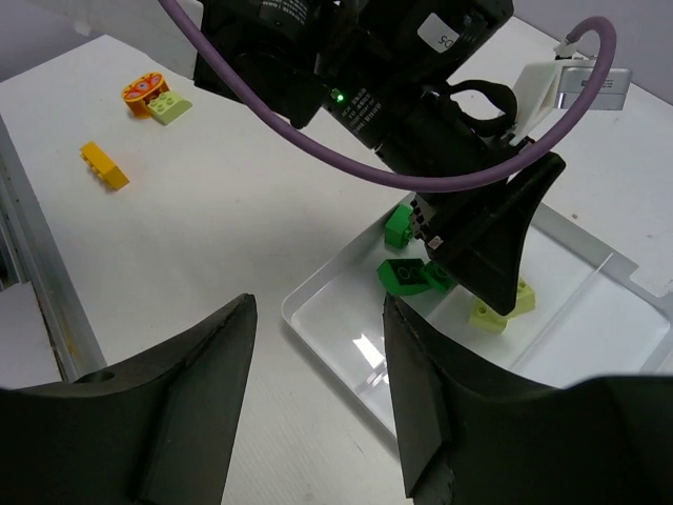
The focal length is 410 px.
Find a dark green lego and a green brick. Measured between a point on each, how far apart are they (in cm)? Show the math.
Dark green lego: pixel (401, 276), depth: about 38.9 cm
Green brick: pixel (169, 105), depth: about 55.3 cm
Gap across the image: about 36.3 cm
Depth gap = 55.3 - 38.9 = 16.4 cm
Distance = sqrt(gap across the image^2 + depth gap^2) = sqrt(36.3^2 + 16.4^2) = 39.8 cm
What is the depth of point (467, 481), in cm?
6.5
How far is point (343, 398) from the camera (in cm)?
37.1
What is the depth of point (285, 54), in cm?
22.5
